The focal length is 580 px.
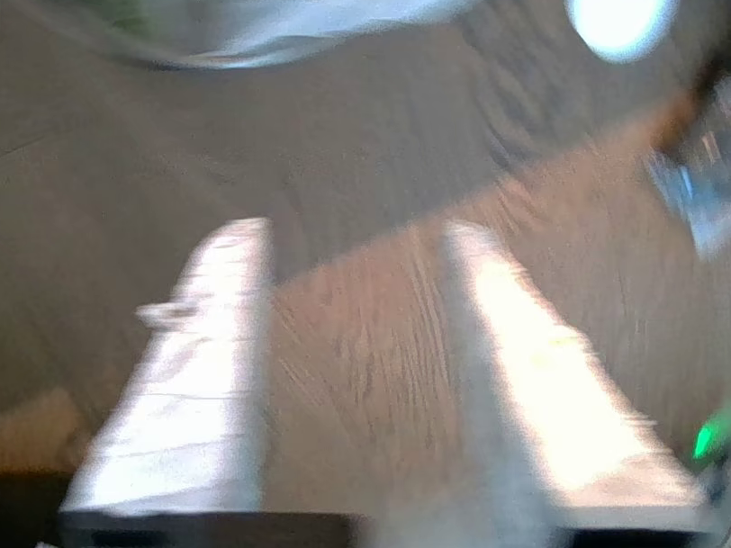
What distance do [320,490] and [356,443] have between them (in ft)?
0.270

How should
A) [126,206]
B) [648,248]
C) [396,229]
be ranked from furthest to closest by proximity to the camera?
[648,248], [396,229], [126,206]

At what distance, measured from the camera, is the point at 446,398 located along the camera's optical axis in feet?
2.570

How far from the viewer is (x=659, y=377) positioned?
36.49 inches

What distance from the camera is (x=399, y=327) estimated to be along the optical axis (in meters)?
0.715

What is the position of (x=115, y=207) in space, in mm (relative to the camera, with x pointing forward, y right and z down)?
(539, -242, -64)

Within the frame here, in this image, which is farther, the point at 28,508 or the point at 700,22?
the point at 700,22

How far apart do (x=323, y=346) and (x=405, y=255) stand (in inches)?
5.67

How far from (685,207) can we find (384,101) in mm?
471

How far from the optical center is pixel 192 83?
1.740 feet

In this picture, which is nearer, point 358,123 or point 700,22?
point 358,123

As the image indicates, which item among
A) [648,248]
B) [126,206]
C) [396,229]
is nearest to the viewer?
[126,206]

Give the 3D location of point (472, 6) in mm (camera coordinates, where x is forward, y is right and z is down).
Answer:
(614, 108, -276)

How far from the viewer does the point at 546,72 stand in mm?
683

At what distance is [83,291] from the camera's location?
1.820 feet

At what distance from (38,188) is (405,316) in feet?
1.393

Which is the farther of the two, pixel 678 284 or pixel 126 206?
pixel 678 284

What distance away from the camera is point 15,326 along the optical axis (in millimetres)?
540

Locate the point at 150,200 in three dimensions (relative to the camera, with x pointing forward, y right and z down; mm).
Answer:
(550, -211, -72)

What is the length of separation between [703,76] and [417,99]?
39.1 cm

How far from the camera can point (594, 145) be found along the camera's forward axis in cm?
74.6

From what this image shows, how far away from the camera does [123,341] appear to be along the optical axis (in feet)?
1.942

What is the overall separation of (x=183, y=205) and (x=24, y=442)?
30.9 centimetres
